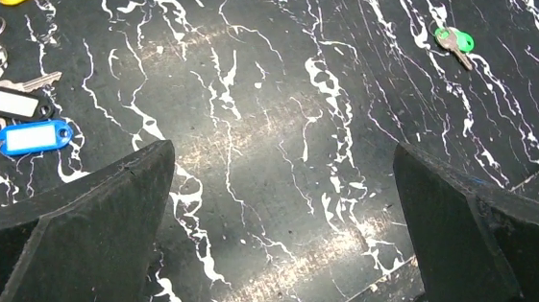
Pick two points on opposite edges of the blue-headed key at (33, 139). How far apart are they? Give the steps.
Physical size ≈ 2.4 cm
Edge pixels: (31, 122), (36, 153)
Size in pixels = √((36 - 31)² + (153 - 122)²) = 31 px
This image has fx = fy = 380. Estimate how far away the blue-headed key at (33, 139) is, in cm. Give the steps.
Distance from the camera = focal length · physical size / size in pixels = 380 · 2.4 / 31 = 29.4 cm
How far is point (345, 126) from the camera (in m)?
0.350
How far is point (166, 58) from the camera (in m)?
0.325
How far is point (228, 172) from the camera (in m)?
0.310
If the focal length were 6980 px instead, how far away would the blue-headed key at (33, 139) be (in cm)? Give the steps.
Distance from the camera = focal length · physical size / size in pixels = 6980 · 2.4 / 31 = 540.4 cm
